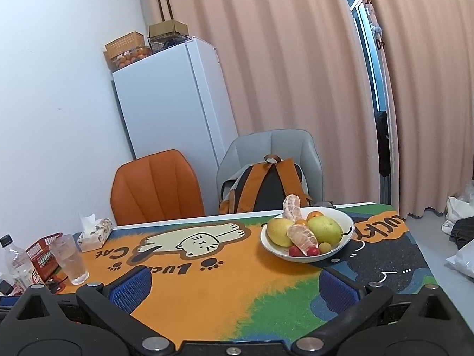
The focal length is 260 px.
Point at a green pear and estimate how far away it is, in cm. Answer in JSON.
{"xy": [326, 230], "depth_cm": 50.3}
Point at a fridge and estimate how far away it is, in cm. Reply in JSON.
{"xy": [174, 100], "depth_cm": 129.1}
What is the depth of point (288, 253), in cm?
54.2
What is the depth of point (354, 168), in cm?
166.8
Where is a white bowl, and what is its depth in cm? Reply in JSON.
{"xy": [264, 238], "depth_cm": 56.9}
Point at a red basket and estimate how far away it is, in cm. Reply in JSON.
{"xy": [45, 262], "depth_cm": 66.6}
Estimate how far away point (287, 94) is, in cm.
158.8
